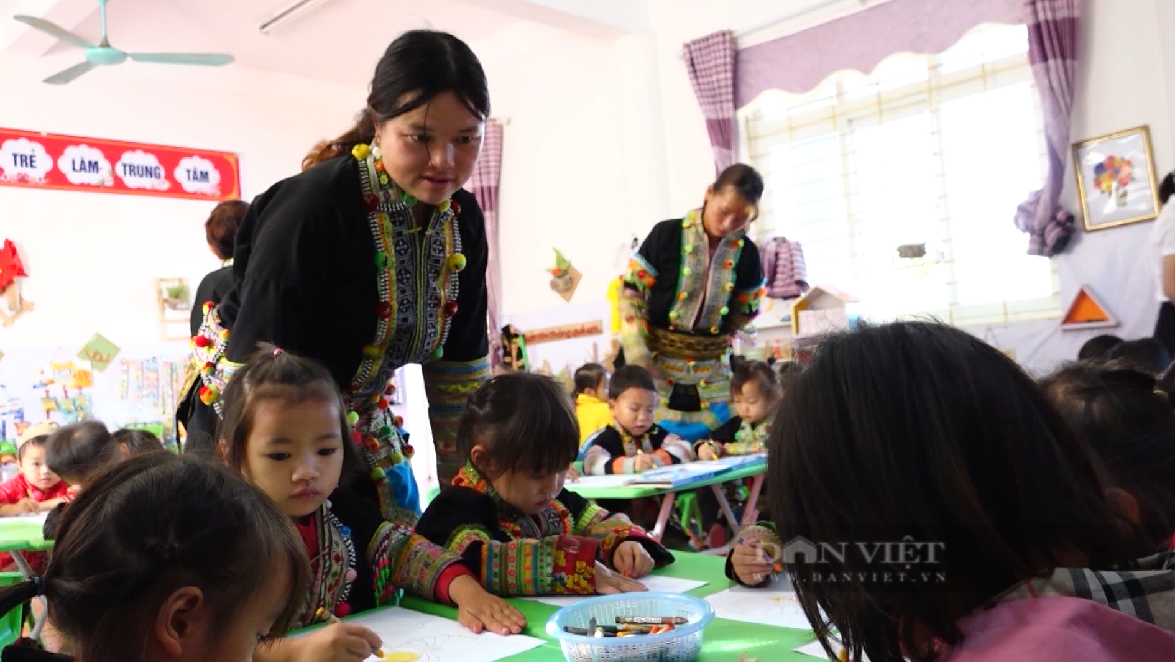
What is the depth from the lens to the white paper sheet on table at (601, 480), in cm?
309.8
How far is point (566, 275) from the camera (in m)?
6.254
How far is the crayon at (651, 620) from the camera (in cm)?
115.0
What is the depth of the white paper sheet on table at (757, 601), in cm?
128.7
